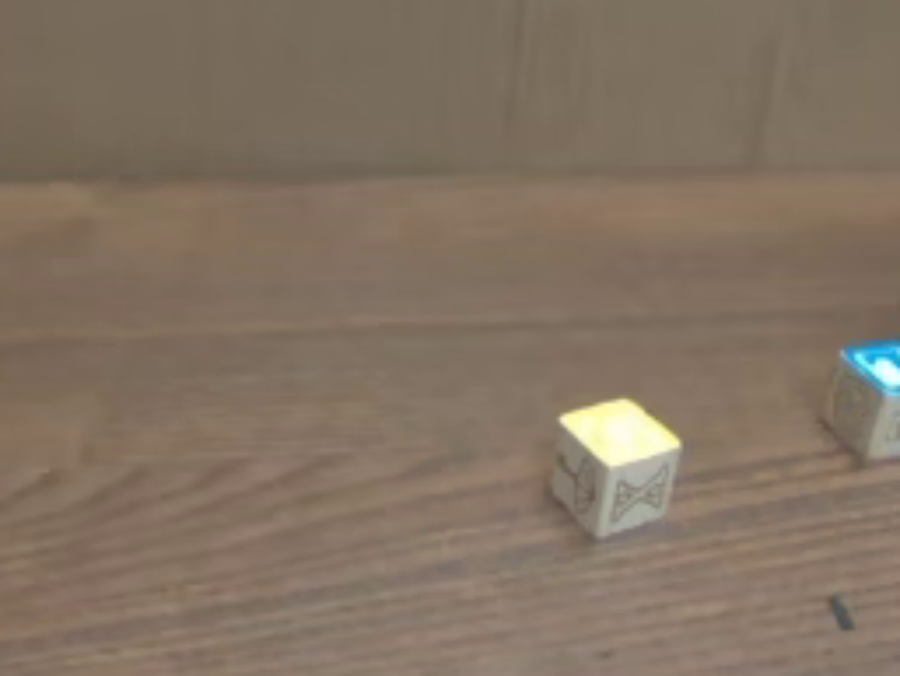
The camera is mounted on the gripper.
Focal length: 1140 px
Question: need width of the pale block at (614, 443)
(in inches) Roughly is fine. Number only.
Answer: 2

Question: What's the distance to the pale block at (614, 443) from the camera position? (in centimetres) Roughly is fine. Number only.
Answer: 37

